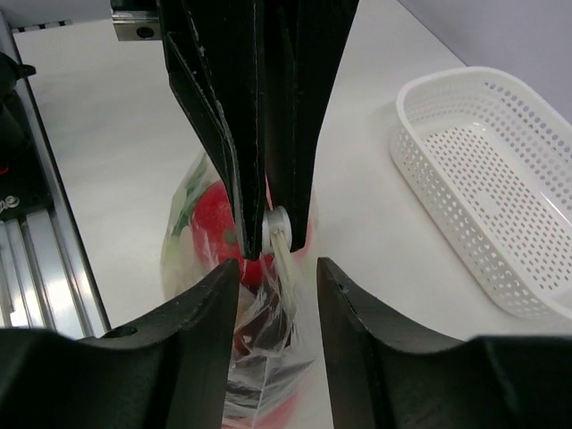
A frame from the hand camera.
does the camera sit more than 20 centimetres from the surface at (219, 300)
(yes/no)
No.
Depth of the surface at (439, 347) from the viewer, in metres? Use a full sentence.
Relative to the camera, the surface at (439, 347) sits at a depth of 0.062 metres.
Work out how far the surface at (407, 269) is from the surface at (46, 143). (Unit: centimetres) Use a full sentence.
Measured in 3D, the distance from the surface at (407, 269) to the surface at (46, 143) is 48.6 centimetres.
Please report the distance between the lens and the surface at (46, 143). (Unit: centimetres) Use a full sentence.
The camera sees the surface at (46, 143) at a depth of 44.7 centimetres.
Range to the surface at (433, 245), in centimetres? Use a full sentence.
The surface at (433, 245) sits 44.9 centimetres from the camera.
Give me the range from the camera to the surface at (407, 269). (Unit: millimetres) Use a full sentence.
The camera is separated from the surface at (407, 269) by 427 millimetres.
